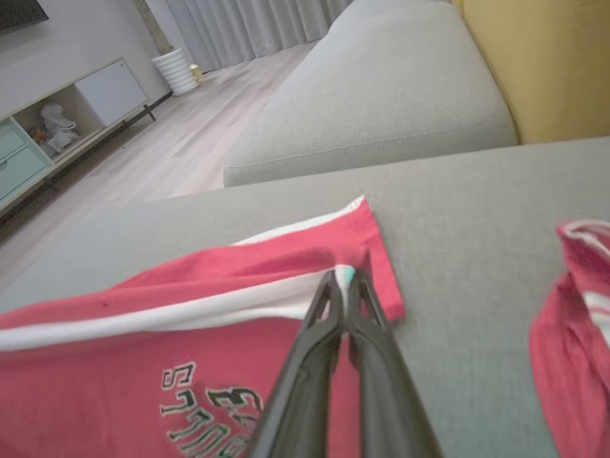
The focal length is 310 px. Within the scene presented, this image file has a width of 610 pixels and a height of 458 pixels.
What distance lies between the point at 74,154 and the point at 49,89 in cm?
55.8

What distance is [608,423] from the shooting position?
115 mm

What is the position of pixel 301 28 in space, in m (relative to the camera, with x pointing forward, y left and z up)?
(3.415, 0.027, 2.080)

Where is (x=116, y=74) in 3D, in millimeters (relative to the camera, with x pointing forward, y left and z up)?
(2524, 1383, 1139)

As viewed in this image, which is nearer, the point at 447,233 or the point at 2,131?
the point at 447,233

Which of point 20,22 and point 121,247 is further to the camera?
point 20,22

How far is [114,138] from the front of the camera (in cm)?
283.7

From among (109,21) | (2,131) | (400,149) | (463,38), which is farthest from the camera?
(109,21)

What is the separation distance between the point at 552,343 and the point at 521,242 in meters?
0.088

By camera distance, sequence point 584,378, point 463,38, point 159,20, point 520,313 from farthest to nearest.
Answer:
point 159,20
point 463,38
point 520,313
point 584,378

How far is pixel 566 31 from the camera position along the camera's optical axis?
34.5 centimetres

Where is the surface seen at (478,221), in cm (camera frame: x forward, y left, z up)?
(24.9, -14.5, 0.7)

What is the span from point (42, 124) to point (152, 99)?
3.675 ft

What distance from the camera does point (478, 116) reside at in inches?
19.17

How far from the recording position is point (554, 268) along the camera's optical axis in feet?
0.632

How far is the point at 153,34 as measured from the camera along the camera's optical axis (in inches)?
123.56

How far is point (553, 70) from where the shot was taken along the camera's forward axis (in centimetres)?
38.5

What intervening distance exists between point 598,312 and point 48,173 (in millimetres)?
2639

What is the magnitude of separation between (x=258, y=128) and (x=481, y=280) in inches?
23.49

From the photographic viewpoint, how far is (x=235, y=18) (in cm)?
354.3

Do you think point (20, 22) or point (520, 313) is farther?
point (20, 22)

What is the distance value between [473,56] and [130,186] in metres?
1.753

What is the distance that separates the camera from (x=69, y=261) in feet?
1.568
